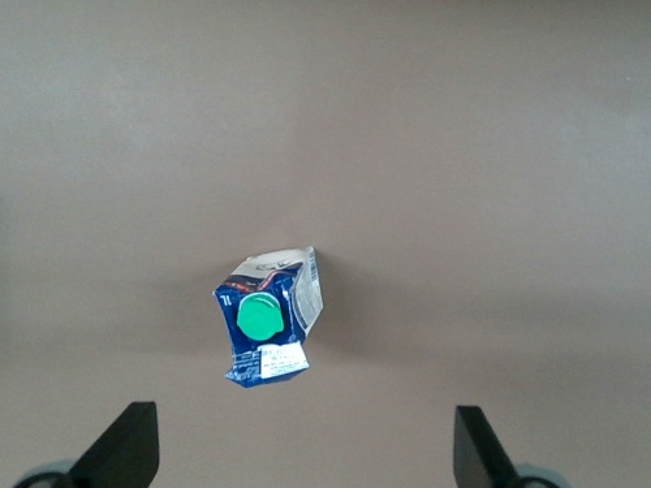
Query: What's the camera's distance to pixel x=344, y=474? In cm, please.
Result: I'd estimate 58.1 centimetres.
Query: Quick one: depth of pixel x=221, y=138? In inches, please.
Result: Its depth is about 21.5 inches.
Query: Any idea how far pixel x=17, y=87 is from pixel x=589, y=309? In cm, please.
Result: Somewhere around 67.0 centimetres.
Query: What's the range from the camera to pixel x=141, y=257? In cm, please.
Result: Roughly 56.4 centimetres from the viewpoint.
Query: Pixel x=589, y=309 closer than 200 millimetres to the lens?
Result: No.
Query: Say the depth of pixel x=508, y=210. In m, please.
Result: It's 0.539 metres away.
